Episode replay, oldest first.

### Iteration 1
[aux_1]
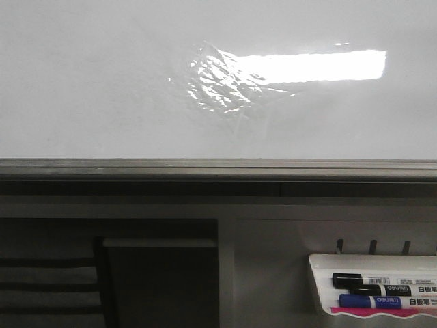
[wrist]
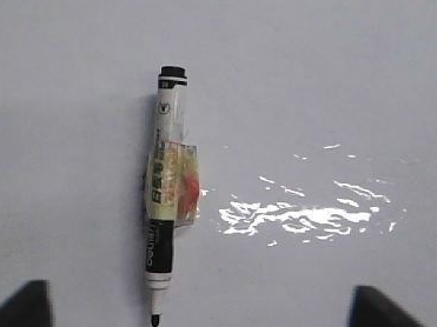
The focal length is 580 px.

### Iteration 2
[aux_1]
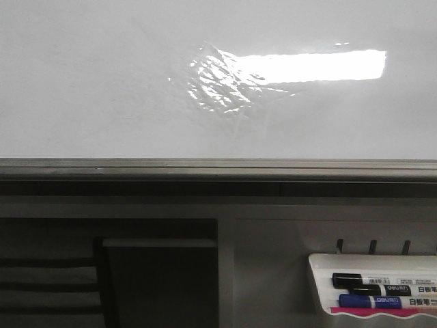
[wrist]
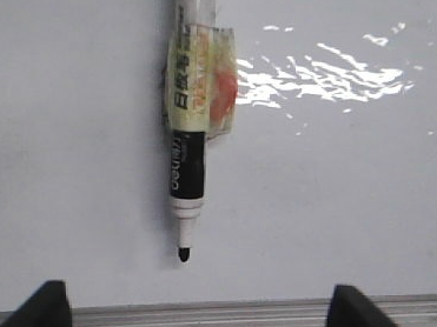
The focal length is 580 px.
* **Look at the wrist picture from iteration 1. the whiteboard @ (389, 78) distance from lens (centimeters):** 33.7
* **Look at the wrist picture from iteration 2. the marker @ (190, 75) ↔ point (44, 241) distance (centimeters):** 10.0
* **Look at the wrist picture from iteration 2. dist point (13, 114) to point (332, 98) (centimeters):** 13.4
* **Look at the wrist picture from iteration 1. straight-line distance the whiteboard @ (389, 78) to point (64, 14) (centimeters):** 18.7
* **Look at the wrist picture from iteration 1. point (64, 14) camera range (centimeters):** 31.8
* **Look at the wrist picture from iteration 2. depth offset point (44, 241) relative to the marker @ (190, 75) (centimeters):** 3.4
